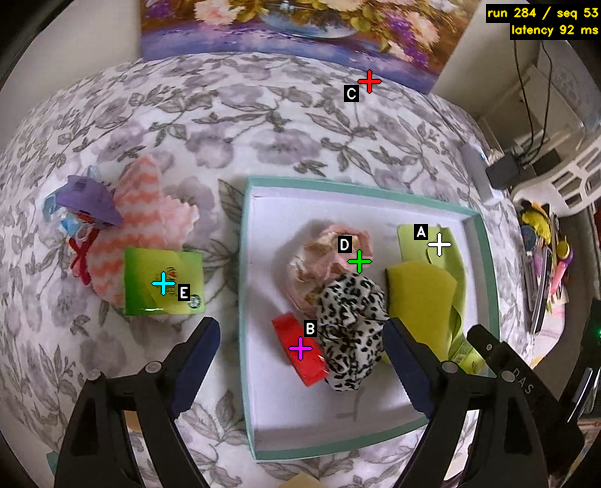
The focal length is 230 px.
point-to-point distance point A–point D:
0.14 m
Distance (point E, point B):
0.10 m
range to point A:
0.24 m
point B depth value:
0.13 m
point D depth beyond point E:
0.03 m
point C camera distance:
0.32 m
